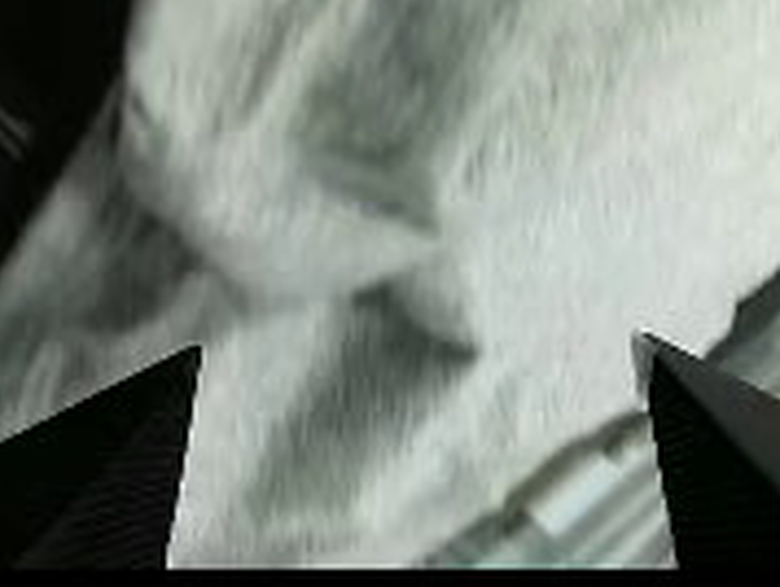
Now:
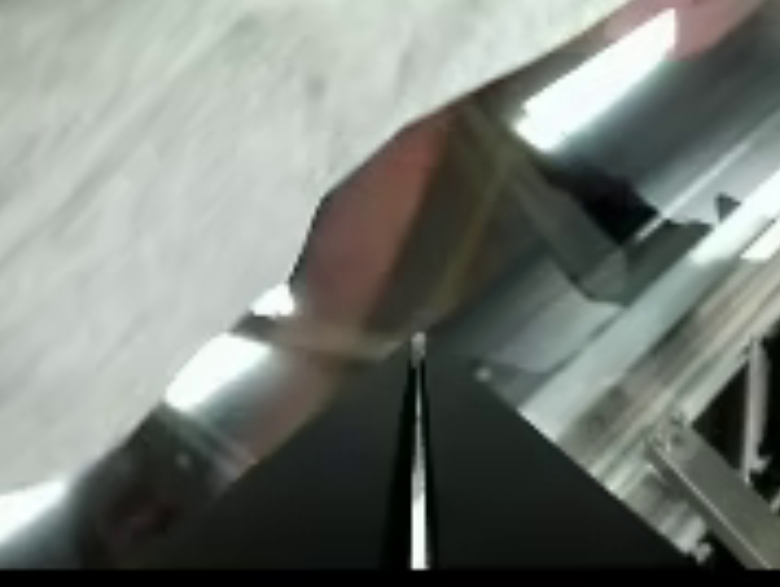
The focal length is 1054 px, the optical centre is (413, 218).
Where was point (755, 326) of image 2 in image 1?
out of view
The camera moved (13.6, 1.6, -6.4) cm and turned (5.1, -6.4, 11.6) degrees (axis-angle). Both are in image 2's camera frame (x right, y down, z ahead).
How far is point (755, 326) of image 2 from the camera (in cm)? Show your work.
Match in image 1: out of view, so can't triangulate
Depth by eye: about 69.8 cm
